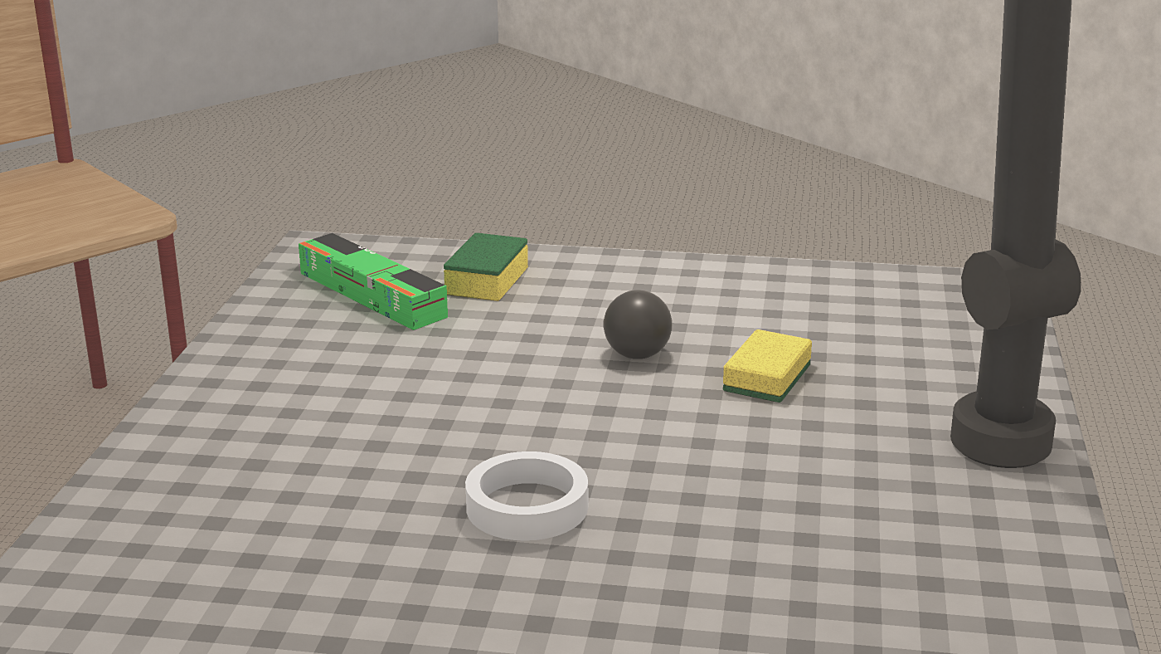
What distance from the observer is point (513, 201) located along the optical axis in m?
3.963

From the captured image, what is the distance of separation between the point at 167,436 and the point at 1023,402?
74.5 centimetres

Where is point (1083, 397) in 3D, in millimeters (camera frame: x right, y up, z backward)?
(957, -135, -2988)

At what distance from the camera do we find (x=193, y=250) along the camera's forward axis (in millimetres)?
3680

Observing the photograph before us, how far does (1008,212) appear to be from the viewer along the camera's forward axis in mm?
1265

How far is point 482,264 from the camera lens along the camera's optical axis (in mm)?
1653

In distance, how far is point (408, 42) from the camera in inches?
200.84

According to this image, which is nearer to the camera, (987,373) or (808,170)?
(987,373)

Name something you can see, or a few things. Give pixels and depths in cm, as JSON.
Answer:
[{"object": "box", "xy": [374, 280], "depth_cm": 161.4}]

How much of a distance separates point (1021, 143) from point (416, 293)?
2.054 ft

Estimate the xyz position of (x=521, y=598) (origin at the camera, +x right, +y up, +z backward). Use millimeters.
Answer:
(-44, -202, -1166)

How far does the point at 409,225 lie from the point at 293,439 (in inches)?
96.85

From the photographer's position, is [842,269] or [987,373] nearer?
[987,373]

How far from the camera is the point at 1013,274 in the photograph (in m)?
1.266

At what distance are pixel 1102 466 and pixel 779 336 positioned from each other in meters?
1.462

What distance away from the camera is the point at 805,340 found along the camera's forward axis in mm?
1500

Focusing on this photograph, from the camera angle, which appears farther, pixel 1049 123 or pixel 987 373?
pixel 987 373

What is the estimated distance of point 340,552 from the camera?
122.4cm
